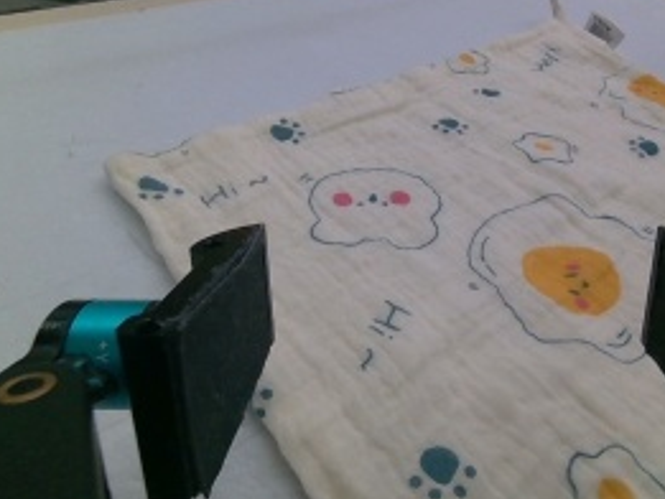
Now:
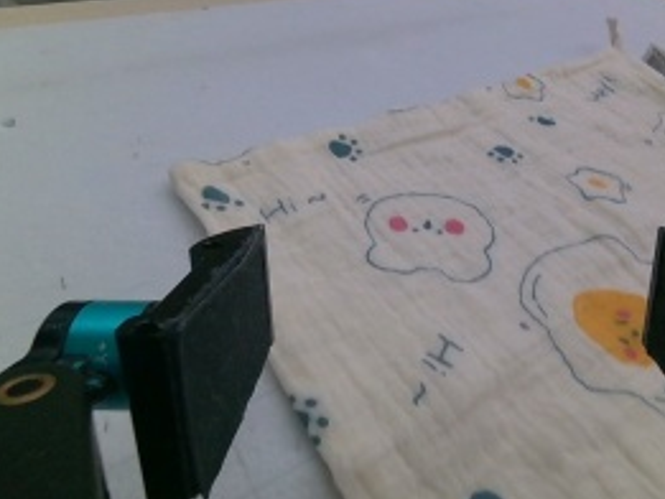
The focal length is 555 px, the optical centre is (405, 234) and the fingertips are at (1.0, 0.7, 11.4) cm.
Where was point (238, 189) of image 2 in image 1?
[177, 178]
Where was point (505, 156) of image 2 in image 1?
[450, 128]
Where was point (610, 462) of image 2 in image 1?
[563, 408]
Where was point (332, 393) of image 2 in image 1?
[277, 365]
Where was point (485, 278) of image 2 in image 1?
[432, 244]
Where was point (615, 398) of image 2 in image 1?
[567, 347]
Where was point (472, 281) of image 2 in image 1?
[419, 247]
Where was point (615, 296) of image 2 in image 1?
[564, 251]
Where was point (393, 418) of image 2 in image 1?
[340, 384]
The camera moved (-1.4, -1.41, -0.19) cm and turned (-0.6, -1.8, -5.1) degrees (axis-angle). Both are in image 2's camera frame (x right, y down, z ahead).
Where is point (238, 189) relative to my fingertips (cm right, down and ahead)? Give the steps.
Same point in image 1: (177, 178)
Lens distortion: small
Without the rotation = (177, 178) rotated by (0.6, 1.8, 5.1) degrees = (203, 154)
Disparity in x = 203 − 238 = -35 px
Pixels from centre = 203 − 405 = -202 px
Depth = (focal length × move right − pixels from centre × move ahead) ÷ disparity = (555 × (-1.4) − (-202) × (-0.19)) ÷ (-35) = (-777 − 38.38) ÷ (-35) = -815.38 ÷ (-35) = 23.3 cm
Right of the camera = (x − centre x) × depth ÷ focal length = (238 − 405) × 23.3 ÷ 555 = -7.0 cm
Down from the camera = (y − centre y) × depth ÷ focal length = (189 − 234) × 23.3 ÷ 555 = -1.9 cm
From the fingertips = (right, down, depth) − fingertips = (-7.0, -1.9, 23.3) − (1.0, 0.7, 11.4) = (-8.0, -2.6, 11.9) cm
Between the fingers? no
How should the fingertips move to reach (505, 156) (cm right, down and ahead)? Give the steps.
Same point in image 1: (450, 128)
Lens distortion: small
Without the rotation = (450, 128) rotated by (0.6, 1.8, 5.1) degrees = (477, 127)
Disparity in y = 127 − 156 = -29 px
Pixels from centre = 127 − 234 = -107 px
Depth = (focal length × move down − pixels from centre × move ahead) ÷ disparity = (555 × (-1.41) − (-107) × (-0.19)) ÷ (-29) = (-782.55 − 20.33) ÷ (-29) = -802.88 ÷ (-29) = 27.7 cm
Right of the camera = (x − centre x) × depth ÷ focal length = (505 − 405) × 27.7 ÷ 555 = 5.0 cm
Down from the camera = (y − centre y) × depth ÷ focal length = (156 − 234) × 27.7 ÷ 555 = -3.9 cm
From the fingertips = (right, down, depth) − fingertips = (5.0, -3.9, 27.7) − (1.0, 0.7, 11.4) = (4.0, -4.6, 16.3) cm
Between the fingers? no
